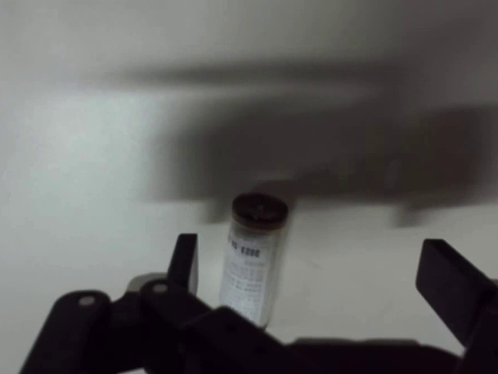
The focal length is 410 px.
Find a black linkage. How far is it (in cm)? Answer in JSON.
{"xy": [236, 342], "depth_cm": 8.7}
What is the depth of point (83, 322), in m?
0.099
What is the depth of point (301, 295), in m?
0.208
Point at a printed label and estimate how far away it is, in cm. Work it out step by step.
Location: (244, 280)
Endpoints: (223, 272), (269, 279)
Size in pixels = √((269 - 223)² + (279 - 272)²) = 47 px
Physical size ≈ 2.1 cm
Distance = focal length × physical size / size in pixels = 410 × 2.1 / 47 = 18.3 cm
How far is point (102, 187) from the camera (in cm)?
18.1
